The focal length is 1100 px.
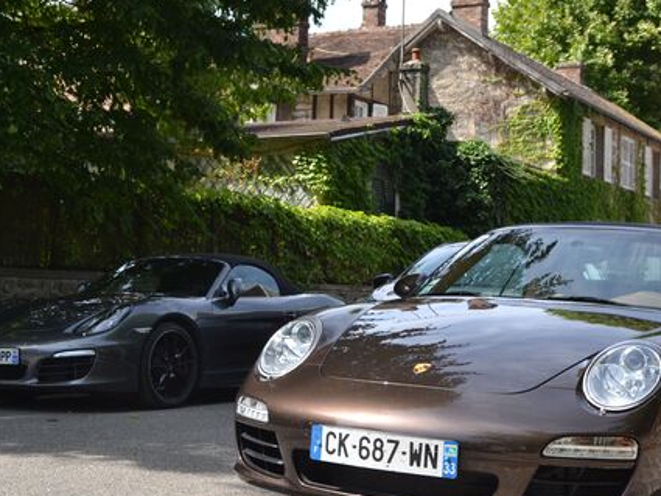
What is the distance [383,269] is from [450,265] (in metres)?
15.4

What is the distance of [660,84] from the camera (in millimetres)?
39518

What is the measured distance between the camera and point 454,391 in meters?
4.16

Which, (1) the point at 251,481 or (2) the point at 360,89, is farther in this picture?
(2) the point at 360,89

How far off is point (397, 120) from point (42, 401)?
17961 mm

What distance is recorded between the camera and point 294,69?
1253 centimetres

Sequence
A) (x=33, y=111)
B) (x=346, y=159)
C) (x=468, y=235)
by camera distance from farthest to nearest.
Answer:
(x=468, y=235) → (x=346, y=159) → (x=33, y=111)

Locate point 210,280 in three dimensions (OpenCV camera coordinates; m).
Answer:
(-1.09, 0.30, 10.08)

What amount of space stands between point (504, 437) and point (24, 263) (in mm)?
10632

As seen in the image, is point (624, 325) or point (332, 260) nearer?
point (624, 325)

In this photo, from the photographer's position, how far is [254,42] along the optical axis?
38.2ft

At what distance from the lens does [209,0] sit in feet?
38.4

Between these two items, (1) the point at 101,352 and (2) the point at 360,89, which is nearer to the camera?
(1) the point at 101,352

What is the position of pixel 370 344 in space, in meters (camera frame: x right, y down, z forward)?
(0.17, 0.41, 4.66)

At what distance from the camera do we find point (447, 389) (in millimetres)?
4175

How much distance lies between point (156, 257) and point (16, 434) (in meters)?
3.51

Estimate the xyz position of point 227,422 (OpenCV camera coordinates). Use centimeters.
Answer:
(-77, 131, 830)

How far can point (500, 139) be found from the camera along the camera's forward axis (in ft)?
110

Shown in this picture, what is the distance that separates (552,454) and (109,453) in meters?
3.38

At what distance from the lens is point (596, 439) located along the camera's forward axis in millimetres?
3902

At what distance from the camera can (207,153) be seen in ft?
50.2

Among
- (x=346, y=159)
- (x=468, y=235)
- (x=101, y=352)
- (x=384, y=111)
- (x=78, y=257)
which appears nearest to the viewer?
(x=101, y=352)

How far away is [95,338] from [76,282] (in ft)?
18.4
